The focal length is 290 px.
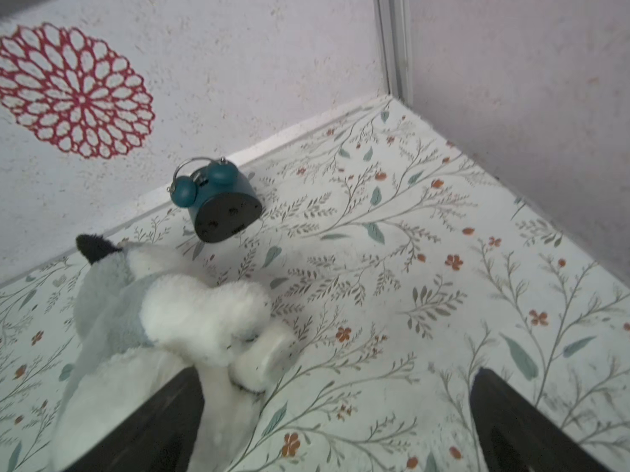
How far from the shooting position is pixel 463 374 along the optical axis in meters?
0.221

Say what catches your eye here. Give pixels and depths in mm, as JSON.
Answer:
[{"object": "teal alarm clock", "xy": [221, 201], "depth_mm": 348}, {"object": "plush dog", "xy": [180, 319], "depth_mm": 200}]

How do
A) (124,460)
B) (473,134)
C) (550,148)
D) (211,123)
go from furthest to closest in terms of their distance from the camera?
(211,123)
(473,134)
(550,148)
(124,460)

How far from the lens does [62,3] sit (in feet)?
1.169

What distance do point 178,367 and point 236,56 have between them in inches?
16.64

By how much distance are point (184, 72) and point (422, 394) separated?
0.493m

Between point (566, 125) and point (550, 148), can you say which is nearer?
point (566, 125)

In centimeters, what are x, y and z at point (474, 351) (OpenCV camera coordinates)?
(13.2, 8.8, 22.6)

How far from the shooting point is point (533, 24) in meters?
0.242

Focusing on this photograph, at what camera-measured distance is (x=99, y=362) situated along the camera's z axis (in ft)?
0.671

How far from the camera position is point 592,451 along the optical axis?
17.3cm

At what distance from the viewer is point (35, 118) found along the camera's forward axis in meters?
0.421

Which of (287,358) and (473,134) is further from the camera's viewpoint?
(473,134)

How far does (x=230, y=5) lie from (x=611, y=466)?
22.86 inches

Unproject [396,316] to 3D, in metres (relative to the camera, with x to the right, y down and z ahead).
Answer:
(0.078, 0.070, 0.264)

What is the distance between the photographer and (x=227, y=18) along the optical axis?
1.339 ft

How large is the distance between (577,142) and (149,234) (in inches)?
21.96

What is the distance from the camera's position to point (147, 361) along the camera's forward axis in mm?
174
